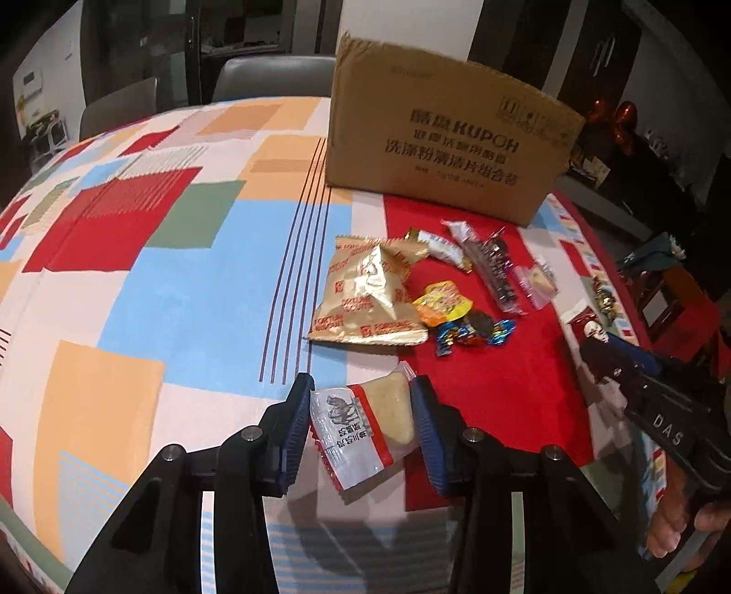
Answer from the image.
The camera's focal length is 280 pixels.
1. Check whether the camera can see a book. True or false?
false
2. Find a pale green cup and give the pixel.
pale green cup not visible
